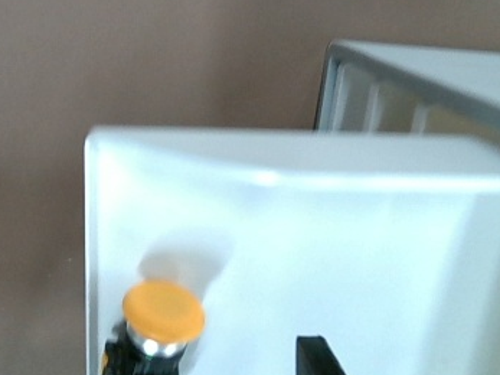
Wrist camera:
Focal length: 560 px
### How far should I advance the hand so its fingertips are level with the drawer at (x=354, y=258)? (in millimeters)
77 millimeters

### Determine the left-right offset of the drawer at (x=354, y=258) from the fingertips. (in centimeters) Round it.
right: 9 centimeters

